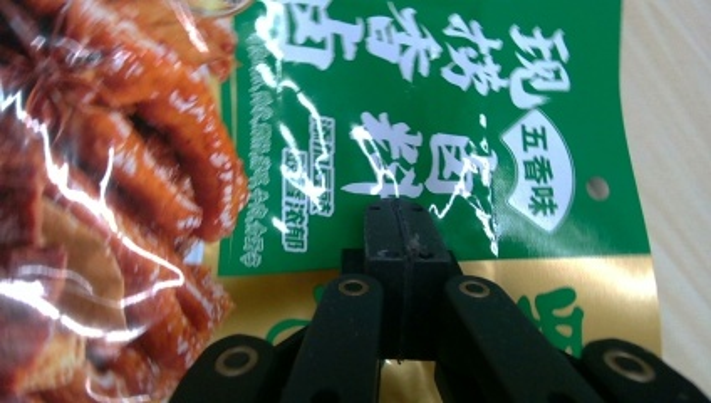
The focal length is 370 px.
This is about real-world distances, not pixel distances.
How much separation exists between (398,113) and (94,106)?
0.10 m

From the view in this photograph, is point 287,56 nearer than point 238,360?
No

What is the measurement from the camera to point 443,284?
0.08 metres

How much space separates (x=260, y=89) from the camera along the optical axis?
0.404 feet

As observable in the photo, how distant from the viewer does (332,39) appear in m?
0.13

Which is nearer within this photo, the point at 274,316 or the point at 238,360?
the point at 238,360

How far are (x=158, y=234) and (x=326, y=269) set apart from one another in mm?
53

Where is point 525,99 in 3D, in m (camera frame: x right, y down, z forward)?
(0.067, -0.040, 0.142)

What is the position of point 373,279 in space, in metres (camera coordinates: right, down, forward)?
(0.004, 0.015, 0.072)

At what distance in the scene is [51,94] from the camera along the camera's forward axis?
105mm

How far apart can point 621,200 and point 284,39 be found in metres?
0.14

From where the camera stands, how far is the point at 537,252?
0.438 ft

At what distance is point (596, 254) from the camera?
0.449ft

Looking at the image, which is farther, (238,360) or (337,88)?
(337,88)

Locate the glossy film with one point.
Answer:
(436, 118)

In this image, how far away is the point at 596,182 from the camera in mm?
142

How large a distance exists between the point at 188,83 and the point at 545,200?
132mm

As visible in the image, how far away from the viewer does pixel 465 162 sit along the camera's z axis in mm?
135
